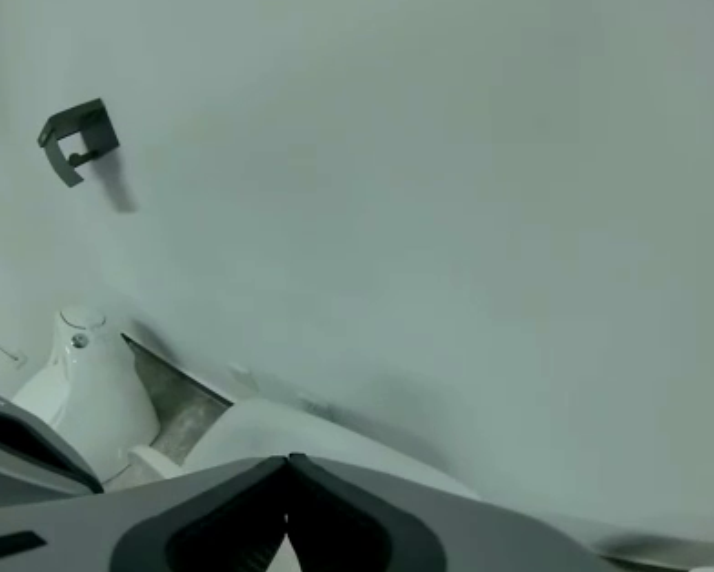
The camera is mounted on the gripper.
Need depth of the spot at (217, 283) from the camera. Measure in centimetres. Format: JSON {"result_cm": 49.2}
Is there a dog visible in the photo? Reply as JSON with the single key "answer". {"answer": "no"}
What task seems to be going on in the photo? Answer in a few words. Possibly a bathroom chore with a gripper
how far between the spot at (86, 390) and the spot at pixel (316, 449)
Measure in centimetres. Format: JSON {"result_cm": 82.9}
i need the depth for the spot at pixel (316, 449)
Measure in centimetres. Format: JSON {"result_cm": 26.8}
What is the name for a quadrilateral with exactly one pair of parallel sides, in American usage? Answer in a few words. A trapezoid
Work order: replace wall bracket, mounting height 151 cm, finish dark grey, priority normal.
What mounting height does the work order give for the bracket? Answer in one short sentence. The mounting height given is 151 cm.
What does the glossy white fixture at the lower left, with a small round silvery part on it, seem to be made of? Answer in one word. Ceramic
